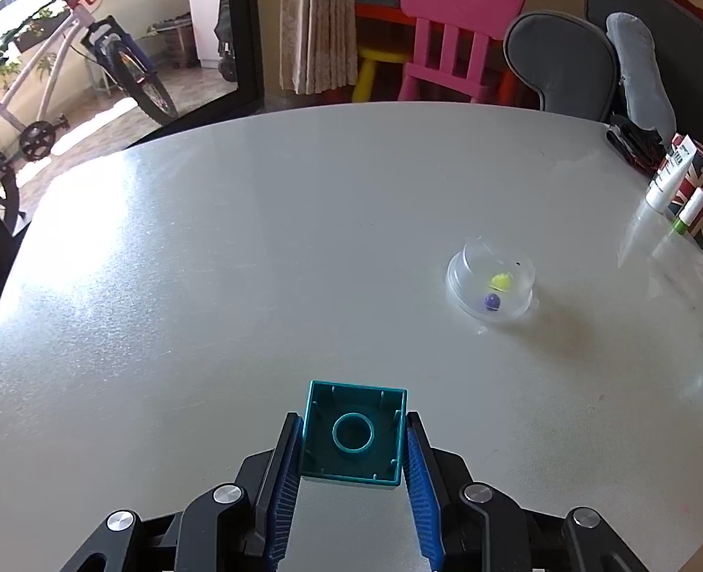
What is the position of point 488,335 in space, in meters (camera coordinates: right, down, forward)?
(0.084, 0.029, 0.211)

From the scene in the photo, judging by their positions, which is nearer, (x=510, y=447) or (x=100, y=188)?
(x=510, y=447)

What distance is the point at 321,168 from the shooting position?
0.32 m

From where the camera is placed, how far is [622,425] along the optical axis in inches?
6.75

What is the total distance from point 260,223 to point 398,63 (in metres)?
1.22

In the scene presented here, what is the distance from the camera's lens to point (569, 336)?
21.2 centimetres

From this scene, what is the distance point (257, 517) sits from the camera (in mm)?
67

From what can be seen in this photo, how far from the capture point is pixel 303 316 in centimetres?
21.6

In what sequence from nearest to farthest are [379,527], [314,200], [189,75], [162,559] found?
[162,559] < [379,527] < [314,200] < [189,75]

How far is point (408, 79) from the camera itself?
1073mm

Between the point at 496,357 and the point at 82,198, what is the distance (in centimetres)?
41.4

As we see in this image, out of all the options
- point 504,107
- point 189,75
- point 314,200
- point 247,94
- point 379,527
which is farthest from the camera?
point 189,75

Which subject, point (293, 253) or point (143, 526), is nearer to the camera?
point (143, 526)

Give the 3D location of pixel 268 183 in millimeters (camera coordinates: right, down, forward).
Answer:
(-71, -90, 300)

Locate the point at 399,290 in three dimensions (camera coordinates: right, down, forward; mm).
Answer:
(30, 3, 230)

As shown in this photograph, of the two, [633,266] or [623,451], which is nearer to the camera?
[623,451]

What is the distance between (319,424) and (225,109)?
1463 millimetres

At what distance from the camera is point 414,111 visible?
0.40 meters

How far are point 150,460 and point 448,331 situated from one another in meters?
0.19

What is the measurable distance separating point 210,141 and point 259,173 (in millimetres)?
101

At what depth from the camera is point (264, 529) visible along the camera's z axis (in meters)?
0.06

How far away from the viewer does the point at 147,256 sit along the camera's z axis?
9.79 inches

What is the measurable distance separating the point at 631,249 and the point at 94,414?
1.500ft
